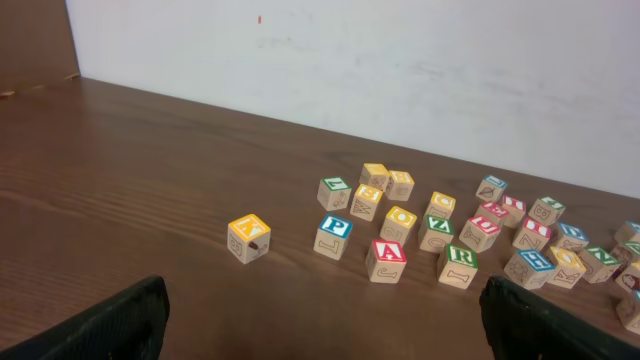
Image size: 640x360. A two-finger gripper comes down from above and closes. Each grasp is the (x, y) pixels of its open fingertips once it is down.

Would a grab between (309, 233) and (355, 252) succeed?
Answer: Yes

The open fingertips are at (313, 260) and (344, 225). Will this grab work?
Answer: Yes

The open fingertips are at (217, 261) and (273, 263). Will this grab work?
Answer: No

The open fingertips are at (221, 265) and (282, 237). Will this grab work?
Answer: Yes

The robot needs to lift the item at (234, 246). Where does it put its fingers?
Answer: [[222, 241], [274, 245]]

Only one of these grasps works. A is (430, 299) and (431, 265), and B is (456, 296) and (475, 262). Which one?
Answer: B

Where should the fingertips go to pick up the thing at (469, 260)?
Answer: [[427, 263], [477, 279]]

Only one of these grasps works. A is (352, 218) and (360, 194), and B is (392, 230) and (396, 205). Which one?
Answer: A

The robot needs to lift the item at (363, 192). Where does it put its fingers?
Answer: [[350, 198], [383, 213]]

